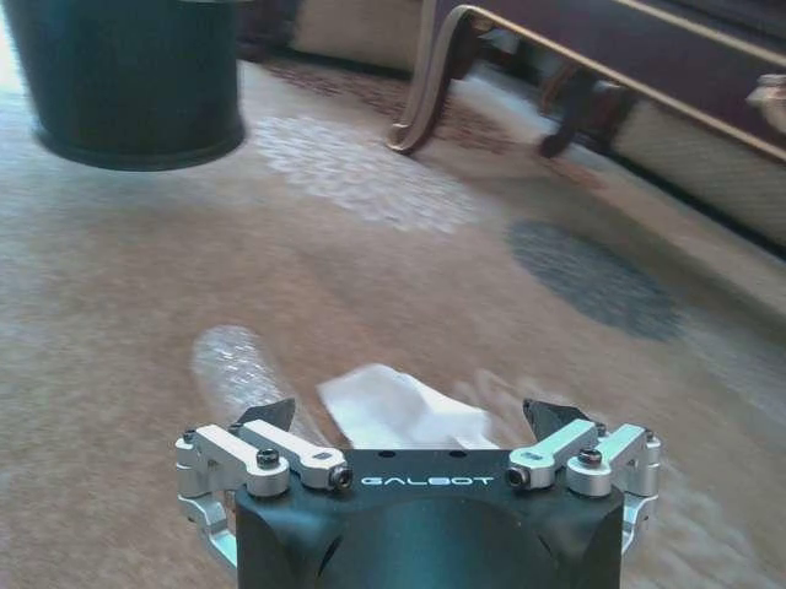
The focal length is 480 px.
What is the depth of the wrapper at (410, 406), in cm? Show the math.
Real size: about 13.4 cm
Opposite edges: (324, 406), (469, 406)
Apparent size = 469 - 324 = 145 px
Depth = focal length * real size / apparent size = 480 * 13.4 / 145 = 44.4 cm
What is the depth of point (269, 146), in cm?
86.4
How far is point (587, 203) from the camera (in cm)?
132.0
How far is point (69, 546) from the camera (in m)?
0.291
